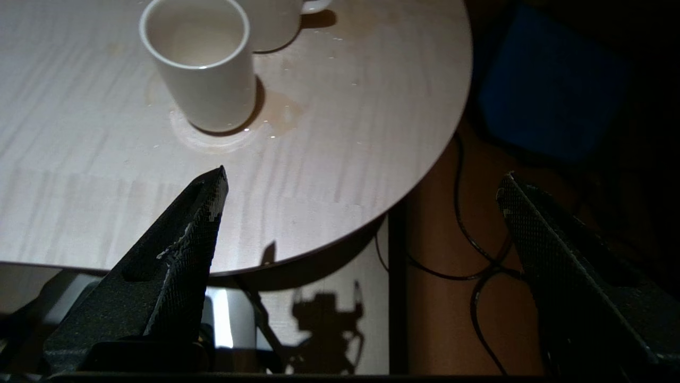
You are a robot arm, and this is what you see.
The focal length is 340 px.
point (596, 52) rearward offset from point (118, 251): 424 millimeters.
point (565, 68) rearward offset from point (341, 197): 375 millimeters.
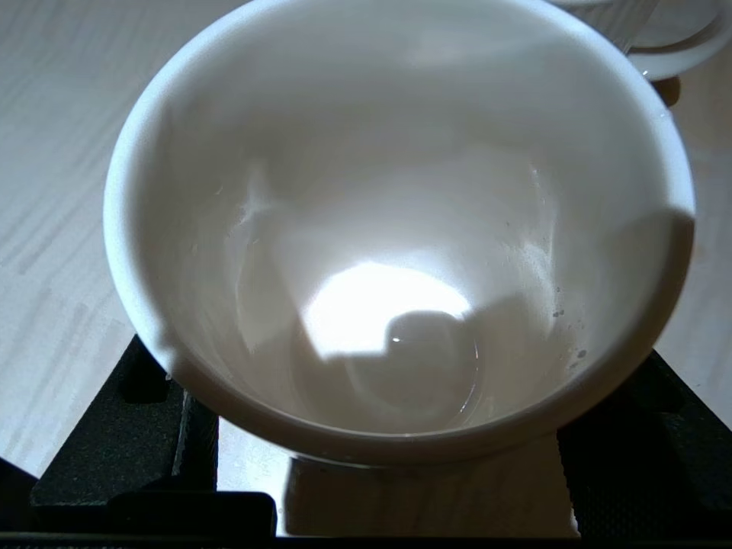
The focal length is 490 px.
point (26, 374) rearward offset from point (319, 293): 86 millimeters.
